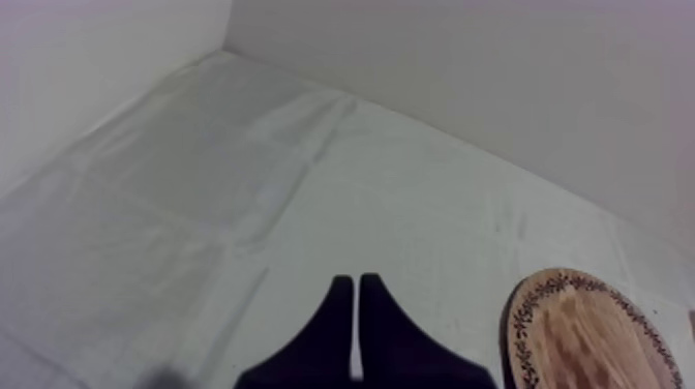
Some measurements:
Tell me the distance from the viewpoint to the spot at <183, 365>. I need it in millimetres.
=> approximately 257 mm
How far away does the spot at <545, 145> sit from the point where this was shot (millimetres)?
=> approximately 643 mm
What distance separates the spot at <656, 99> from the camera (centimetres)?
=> approximately 55.0 cm
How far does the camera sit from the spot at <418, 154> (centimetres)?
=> approximately 58.5 cm
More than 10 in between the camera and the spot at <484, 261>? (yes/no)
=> yes
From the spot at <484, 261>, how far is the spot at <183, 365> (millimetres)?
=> approximately 340 mm
